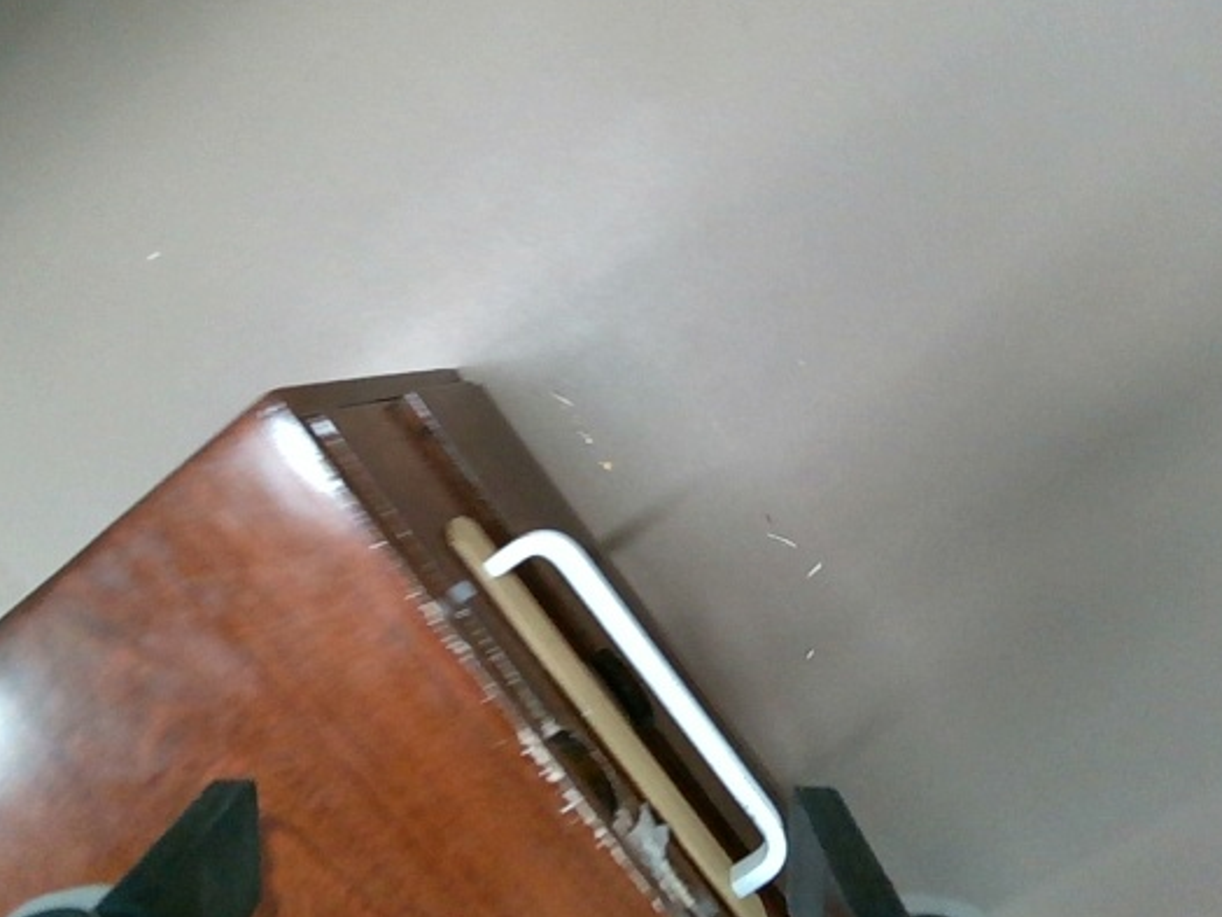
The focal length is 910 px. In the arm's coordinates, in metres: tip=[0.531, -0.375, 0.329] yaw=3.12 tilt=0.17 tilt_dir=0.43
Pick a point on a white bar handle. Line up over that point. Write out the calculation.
White bar handle: at (661, 677)
Going straight down, the gripper lands at: (659, 480)
Error right in the picture: about 0.012 m
Error up in the picture: about -0.048 m
Picture right, in the arm's axes = (cos(yaw), sin(yaw)) = (cos(3.12), sin(3.12)) = (-1.000, 0.022)
Picture up, in the arm's axes = (-sin(yaw), cos(yaw)) = (-0.022, -1.000)
Move = error right * picture right + error up * picture up = 0.012 * (-1.000, 0.022) + (-0.048) * (-0.022, -1.000) = (-0.011, 0.048) m
New position = tip + move = (0.531, -0.375) + (-0.011, 0.048) = (0.520, -0.327) m
Distance to move = sqrt((-0.011)^2 + 0.048^2) = 0.049 m
Lined up before moving (within 0.02 m)? 0.049 >= 0.02, so no
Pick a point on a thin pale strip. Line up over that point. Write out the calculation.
Thin pale strip: at (542, 654)
Going straight down, the gripper lands at: (659, 480)
Error right in the picture: about -0.032 m
Error up in the picture: about -0.037 m
Picture right, in the arm's axes = (cos(yaw), sin(yaw)) = (cos(3.12), sin(3.12)) = (-1.000, 0.022)
Picture up, in the arm's axes = (-sin(yaw), cos(yaw)) = (-0.022, -1.000)
Move = error right * picture right + error up * picture up = -0.032 * (-1.000, 0.022) + (-0.037) * (-0.022, -1.000) = (0.033, 0.036) m
New position = tip + move = (0.531, -0.375) + (0.033, 0.036) = (0.564, -0.339) m
Distance to move = sqrt(0.033^2 + 0.036^2) = 0.049 m
Lined up before moving (within 0.02 m)? 0.049 >= 0.02, so no
